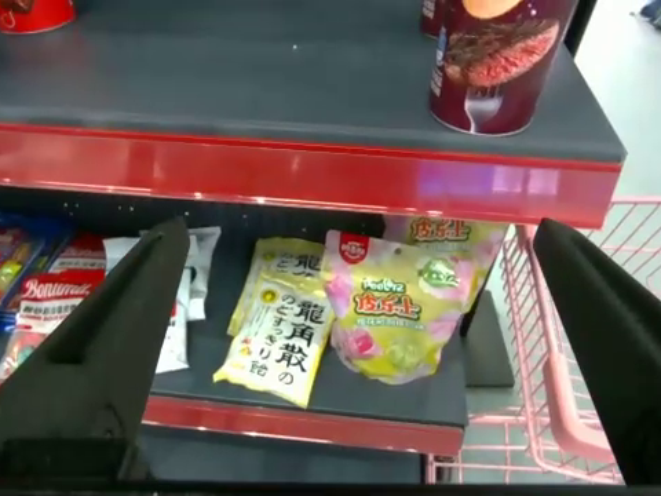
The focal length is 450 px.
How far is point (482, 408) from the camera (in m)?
1.115
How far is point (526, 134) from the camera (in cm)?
26.6
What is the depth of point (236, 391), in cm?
59.7
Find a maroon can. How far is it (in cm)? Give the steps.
Pixel: (501, 35)
Edges: (438, 52), (549, 71)
Size in the image = sqrt((549 - 438)^2 + (71 - 52)^2) = 113 px
Actual size: about 6.0 cm
Depth = focal length * actual size / size in the image = 450 * 6.0 / 113 = 23.9 cm
